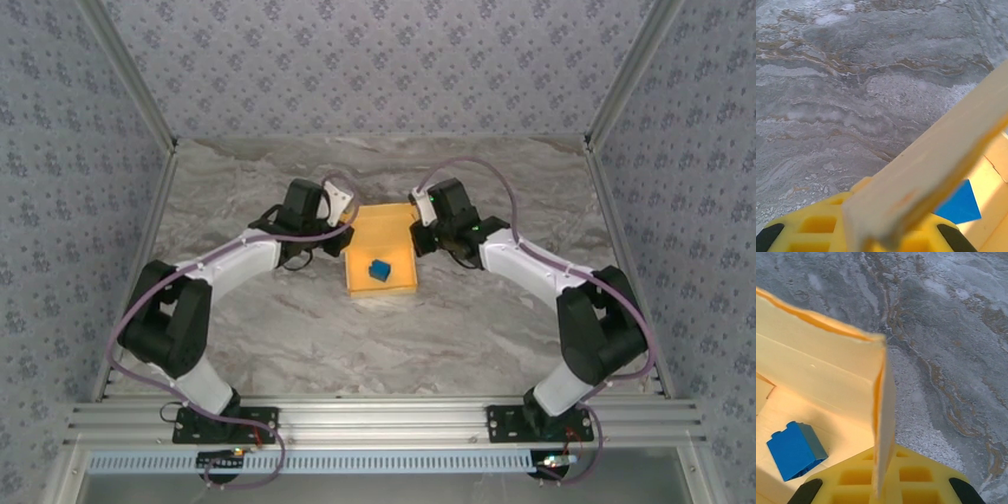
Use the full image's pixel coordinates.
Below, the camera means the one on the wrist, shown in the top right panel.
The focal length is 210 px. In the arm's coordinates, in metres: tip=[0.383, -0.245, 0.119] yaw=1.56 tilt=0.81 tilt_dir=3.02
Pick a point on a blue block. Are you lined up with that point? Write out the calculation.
Blue block: at (957, 204)
Going straight down, the gripper lands at: (847, 203)
Gap right in the picture ≈ 0.086 m
Gap up in the picture ≈ -0.001 m
Picture right, in the arm's axes = (cos(yaw), sin(yaw)) = (cos(1.56), sin(1.56)) = (0.011, 1.000)
Picture up, in the arm's axes = (-sin(yaw), cos(yaw)) = (-1.000, 0.011)
Move = gap right * picture right + gap up * picture up = 0.086 * (0.011, 1.000) + (-0.001) * (-1.000, 0.011) = (0.002, 0.086) m
Target = tip + move = (0.383, -0.245) + (0.002, 0.086) = (0.385, -0.159) m
Length of the move = sqrt(0.002^2 + 0.086^2) = 0.086 m
Lined up (within 0.02 m)? 0.086 >= 0.02, so no
